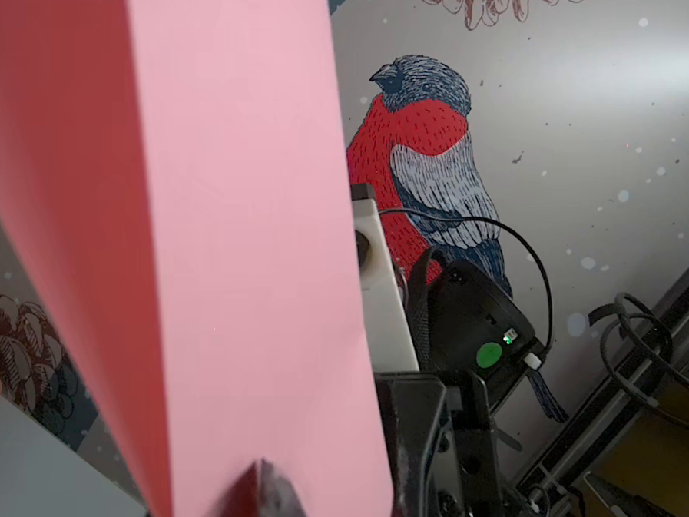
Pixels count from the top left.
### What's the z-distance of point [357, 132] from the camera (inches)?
25.7 in

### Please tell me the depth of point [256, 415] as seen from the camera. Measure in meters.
0.096 m

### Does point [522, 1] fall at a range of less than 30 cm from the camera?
no

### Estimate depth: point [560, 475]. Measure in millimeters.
721 mm

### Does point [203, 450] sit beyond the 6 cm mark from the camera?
yes

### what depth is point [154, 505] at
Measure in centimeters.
8.0 cm

